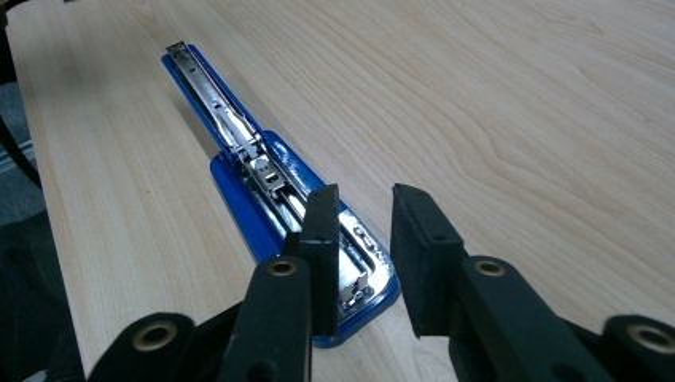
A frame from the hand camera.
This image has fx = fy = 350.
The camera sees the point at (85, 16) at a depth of 350 mm.
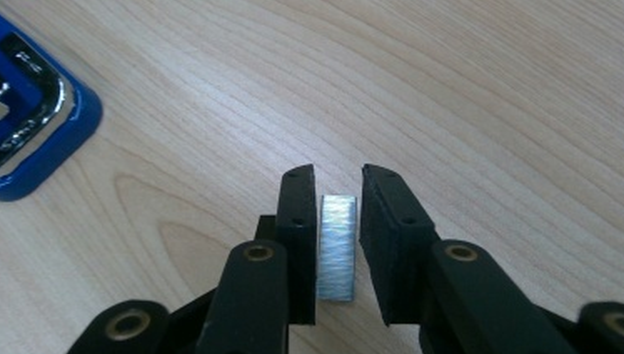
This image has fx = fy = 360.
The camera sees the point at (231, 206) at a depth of 139 mm.
